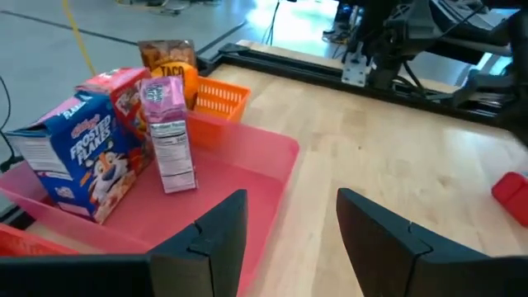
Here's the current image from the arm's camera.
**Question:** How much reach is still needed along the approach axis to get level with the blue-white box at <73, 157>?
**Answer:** 12.0 cm

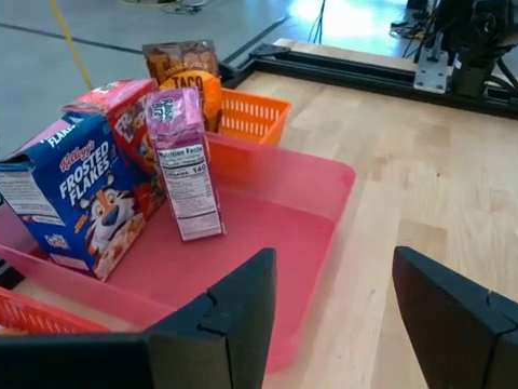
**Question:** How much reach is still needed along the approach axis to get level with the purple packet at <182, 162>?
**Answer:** 15.8 cm

